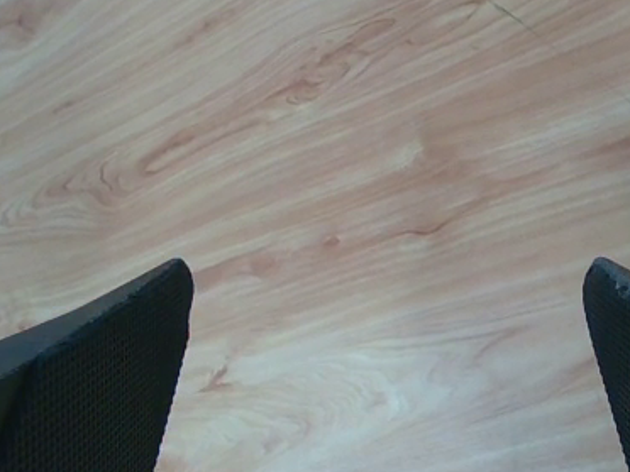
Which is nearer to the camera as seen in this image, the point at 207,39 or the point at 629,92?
the point at 629,92

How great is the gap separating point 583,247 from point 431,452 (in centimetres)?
12.5

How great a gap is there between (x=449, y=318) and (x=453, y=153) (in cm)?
8.7

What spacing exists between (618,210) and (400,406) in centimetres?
14.6

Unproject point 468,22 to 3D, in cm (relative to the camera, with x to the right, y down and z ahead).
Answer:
(8.4, -11.7, 34.7)

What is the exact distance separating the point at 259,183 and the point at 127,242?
4.58 inches

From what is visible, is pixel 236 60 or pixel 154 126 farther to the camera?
pixel 154 126

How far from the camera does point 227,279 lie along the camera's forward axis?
41.4 cm

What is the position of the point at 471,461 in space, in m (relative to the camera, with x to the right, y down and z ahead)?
(0.075, 0.107, 0.312)

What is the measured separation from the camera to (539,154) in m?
0.314

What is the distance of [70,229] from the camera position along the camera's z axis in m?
0.506

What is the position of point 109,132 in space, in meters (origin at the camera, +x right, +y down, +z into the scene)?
(-0.150, -0.077, 0.500)

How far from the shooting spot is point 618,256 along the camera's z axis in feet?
0.939

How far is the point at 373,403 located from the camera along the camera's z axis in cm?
34.6

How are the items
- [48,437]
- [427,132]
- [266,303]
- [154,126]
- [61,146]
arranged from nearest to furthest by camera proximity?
1. [48,437]
2. [427,132]
3. [266,303]
4. [154,126]
5. [61,146]

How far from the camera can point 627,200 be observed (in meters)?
0.287

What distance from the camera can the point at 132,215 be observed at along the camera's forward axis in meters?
0.471

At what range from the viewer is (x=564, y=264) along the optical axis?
0.300 m

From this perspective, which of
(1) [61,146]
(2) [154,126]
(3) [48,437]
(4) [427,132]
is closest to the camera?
(3) [48,437]

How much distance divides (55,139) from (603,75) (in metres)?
0.415

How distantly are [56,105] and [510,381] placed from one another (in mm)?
416

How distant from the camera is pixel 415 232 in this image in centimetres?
34.7
